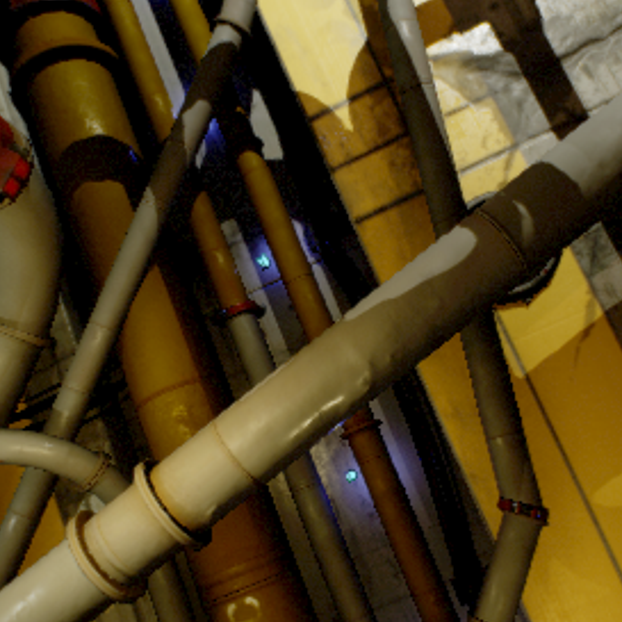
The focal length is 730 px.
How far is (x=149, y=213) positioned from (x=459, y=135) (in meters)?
2.40

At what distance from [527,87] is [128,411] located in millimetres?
4066

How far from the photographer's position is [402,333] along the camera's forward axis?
13.5 feet

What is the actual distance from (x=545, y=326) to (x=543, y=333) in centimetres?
5

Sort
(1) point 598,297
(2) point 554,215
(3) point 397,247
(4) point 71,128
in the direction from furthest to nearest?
(4) point 71,128
(3) point 397,247
(1) point 598,297
(2) point 554,215

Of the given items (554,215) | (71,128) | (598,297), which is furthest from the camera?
(71,128)

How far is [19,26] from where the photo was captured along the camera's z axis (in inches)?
253

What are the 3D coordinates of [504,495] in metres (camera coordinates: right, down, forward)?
(1.24, 1.20, 4.58)

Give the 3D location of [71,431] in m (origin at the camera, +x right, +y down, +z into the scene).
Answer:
(-1.78, 0.92, 5.37)

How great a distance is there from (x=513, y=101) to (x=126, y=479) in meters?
3.99

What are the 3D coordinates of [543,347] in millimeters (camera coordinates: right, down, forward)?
(1633, 281, 5105)

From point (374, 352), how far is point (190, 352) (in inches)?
73.5

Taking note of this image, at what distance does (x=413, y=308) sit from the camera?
412 cm

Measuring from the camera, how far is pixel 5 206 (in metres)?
4.64

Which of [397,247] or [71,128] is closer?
[397,247]

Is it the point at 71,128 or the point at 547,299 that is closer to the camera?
the point at 547,299

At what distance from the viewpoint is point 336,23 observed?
19.9 ft

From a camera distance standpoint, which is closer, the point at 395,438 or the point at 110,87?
the point at 395,438

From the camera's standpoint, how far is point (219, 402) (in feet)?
17.8

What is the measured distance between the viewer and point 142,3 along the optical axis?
7.06 meters

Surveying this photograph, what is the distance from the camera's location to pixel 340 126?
5836 millimetres

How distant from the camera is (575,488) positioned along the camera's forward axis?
190 inches

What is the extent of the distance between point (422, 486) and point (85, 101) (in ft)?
13.5
